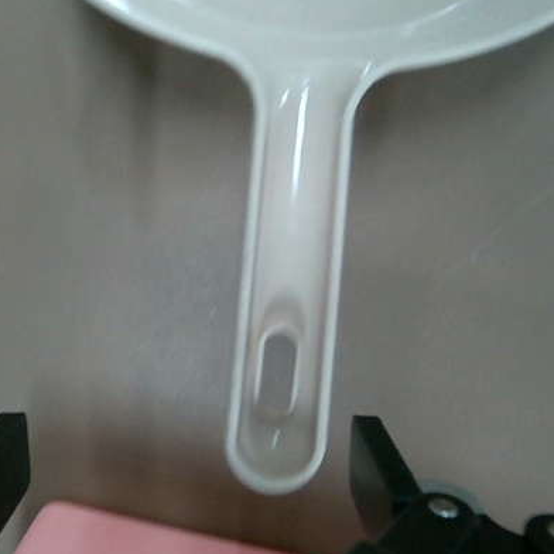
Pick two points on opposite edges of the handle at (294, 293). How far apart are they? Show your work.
Real span: about 13.3 cm
Edge pixels: (283, 492), (308, 69)
Span in pixels = sqrt((308 - 283)^2 + (492 - 69)^2) = 424 px
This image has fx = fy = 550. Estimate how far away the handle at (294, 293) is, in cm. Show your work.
Distance from the camera = focal length * real span / span in pixels = 550 * 13.3 / 424 = 17.3 cm
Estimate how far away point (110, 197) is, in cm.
24.3
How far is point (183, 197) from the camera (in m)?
0.241
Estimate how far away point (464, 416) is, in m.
0.264
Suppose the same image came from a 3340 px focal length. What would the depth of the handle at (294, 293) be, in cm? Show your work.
Distance from the camera = focal length * real span / span in pixels = 3340 * 13.3 / 424 = 104.8 cm
